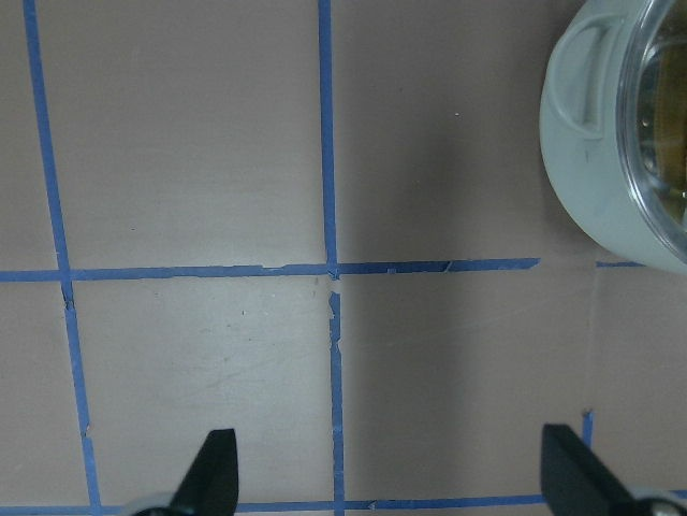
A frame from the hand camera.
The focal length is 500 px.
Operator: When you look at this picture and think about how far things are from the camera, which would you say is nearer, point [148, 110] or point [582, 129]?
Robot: point [582, 129]
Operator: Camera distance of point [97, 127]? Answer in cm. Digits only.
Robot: 41.9
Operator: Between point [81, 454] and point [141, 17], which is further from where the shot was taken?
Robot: point [81, 454]
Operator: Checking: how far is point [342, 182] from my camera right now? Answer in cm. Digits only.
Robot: 43.0
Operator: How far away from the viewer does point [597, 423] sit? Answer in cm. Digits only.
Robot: 47.5
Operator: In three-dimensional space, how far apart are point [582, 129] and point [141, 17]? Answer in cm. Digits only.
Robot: 34.9
